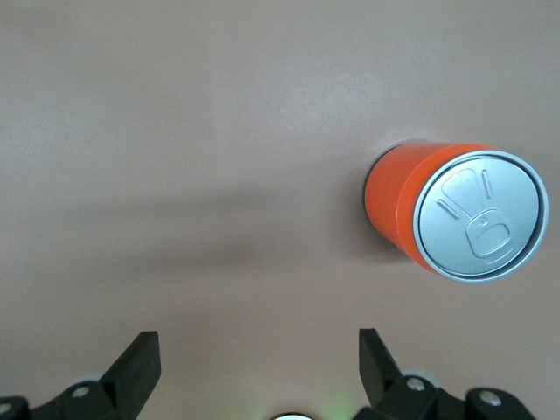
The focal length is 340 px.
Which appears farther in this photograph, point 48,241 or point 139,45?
point 48,241

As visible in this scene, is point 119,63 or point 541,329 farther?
point 541,329

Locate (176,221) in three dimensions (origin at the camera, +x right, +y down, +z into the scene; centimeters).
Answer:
(-18.9, 1.9, 60.5)

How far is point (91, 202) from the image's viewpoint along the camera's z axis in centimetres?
59.6

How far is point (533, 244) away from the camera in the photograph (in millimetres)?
410

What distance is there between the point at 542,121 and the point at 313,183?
0.406 m

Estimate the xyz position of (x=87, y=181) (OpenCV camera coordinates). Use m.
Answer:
(-0.340, -0.052, 0.589)

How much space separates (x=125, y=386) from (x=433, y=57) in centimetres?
61.7

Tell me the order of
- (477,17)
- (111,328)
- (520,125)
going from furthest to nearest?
(111,328), (520,125), (477,17)

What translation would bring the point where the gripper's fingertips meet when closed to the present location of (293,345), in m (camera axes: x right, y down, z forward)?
(0.033, 0.201, 0.495)

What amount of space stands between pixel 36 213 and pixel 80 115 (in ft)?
0.636

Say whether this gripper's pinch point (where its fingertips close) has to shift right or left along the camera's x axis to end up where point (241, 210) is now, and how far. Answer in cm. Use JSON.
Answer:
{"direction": "left", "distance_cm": 6.1}

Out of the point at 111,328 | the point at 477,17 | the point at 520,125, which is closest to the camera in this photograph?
the point at 477,17

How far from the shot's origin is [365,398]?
685 mm

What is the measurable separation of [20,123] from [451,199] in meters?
0.679

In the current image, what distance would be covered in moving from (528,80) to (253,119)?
0.464 m

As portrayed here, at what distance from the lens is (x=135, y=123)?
0.570 metres

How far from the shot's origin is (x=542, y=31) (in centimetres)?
54.5

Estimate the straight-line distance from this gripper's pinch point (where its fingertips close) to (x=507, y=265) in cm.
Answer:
38.9

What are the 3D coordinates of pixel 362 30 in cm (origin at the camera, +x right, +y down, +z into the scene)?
(13.0, -29.3, 54.3)

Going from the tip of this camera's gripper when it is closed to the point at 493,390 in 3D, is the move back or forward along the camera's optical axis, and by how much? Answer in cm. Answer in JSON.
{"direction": "back", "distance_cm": 6.1}

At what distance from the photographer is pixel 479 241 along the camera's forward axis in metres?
0.410

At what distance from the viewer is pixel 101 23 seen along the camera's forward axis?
1.761ft

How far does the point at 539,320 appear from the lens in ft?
2.138

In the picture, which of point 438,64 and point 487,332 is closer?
point 438,64

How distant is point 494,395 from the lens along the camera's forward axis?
94 millimetres
